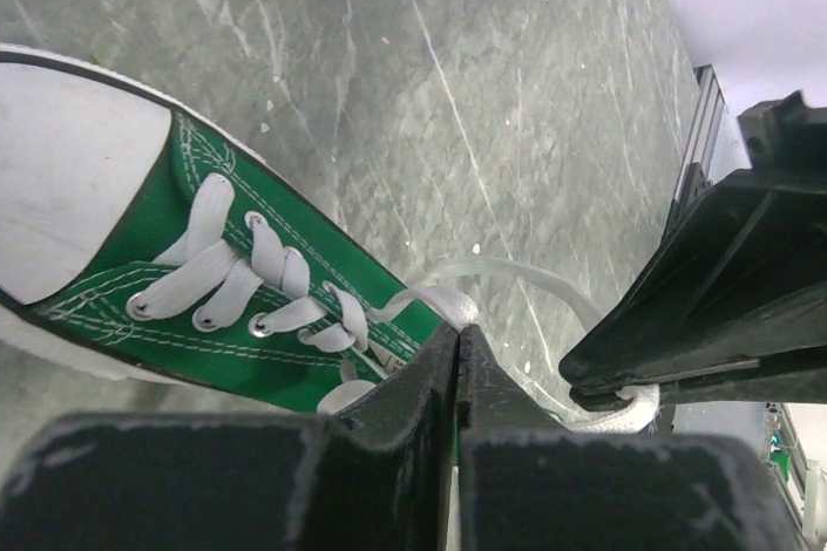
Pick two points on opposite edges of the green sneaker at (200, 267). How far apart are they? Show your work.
True span ≈ 8.7 cm
Edges: (163, 380), (242, 144)
Span in pixels = sqrt((242 - 163)^2 + (380 - 144)^2) = 249 px
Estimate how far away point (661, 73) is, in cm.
57.9
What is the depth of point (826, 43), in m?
0.644
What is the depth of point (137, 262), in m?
0.143
